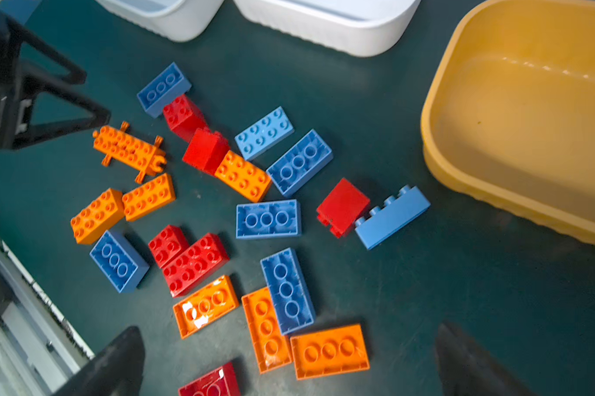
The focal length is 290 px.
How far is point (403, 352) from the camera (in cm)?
25.6
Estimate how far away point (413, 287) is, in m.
0.267
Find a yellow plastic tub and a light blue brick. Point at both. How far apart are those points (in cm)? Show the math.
Yellow plastic tub: pixel (561, 115), depth ≈ 27.0 cm
Light blue brick: pixel (119, 261), depth ≈ 33.6 cm
Difference across the image ≈ 46.5 cm
Depth difference = 33.6 − 27.0 = 6.6 cm
Straight-line distance = √(difference across the image² + depth difference²) = √(46.5² + 6.6²) = 47.0 cm
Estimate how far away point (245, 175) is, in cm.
33.4
